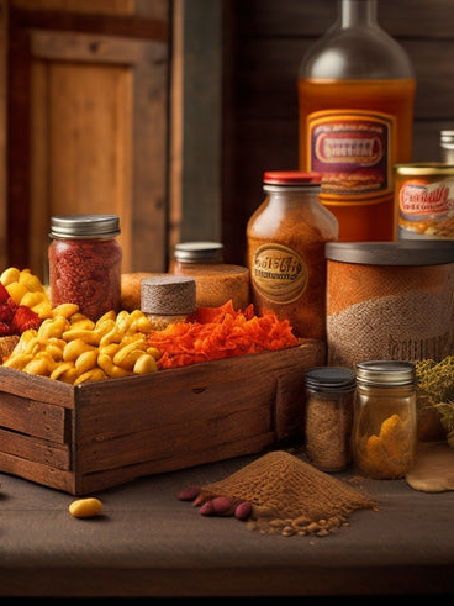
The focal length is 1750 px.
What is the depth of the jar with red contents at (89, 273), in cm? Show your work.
Opposite edges: (90, 214), (90, 319)
Real size ≈ 10.1 cm
Size in pixels = 319 - 214 = 105 px
Depth = focal length · real size / size in pixels = 1750 · 10.1 / 105 = 168.3 cm
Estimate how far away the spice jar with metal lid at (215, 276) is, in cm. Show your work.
Opposite edges: (172, 271), (249, 271)
Real size ≈ 7.6 cm
Size in pixels = 249 - 172 = 77 px
Depth = focal length · real size / size in pixels = 1750 · 7.6 / 77 = 172.7 cm
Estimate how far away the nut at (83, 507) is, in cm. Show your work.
Opposite edges: (68, 511), (102, 506)
Real size ≈ 2.9 cm
Size in pixels = √((102 - 68)² + (511 - 506)²) = 34 px
Depth = focal length · real size / size in pixels = 1750 · 2.9 / 34 = 149.3 cm
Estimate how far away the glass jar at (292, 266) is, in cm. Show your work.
Opposite edges: (317, 174), (295, 336)
Real size ≈ 15.8 cm
Size in pixels = √((317 - 295)² + (336 - 174)²) = 163 px
Depth = focal length · real size / size in pixels = 1750 · 15.8 / 163 = 169.6 cm
